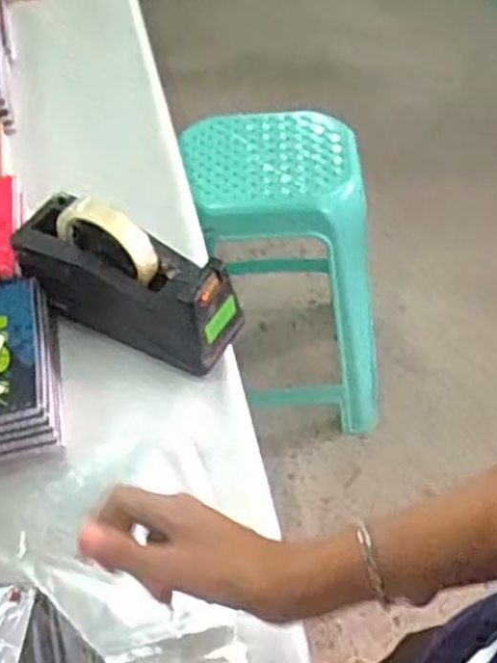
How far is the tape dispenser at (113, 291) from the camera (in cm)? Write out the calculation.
Edges: (13, 234), (238, 334)
True span ≈ 22.2 cm
Span in the image = √((238 - 13)² + (334 - 234)²) = 246 px
Focal length ≈ 750 px
Depth = focal length × true span / span in the image = 750 × 22.2 / 246 = 67.7 cm
